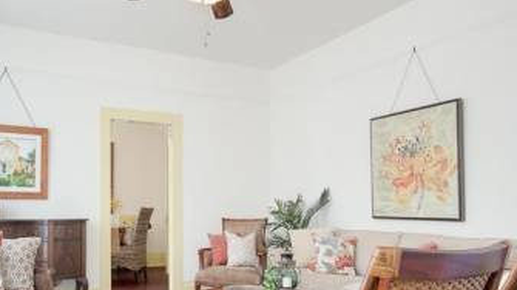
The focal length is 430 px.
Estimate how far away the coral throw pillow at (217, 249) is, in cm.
465.0
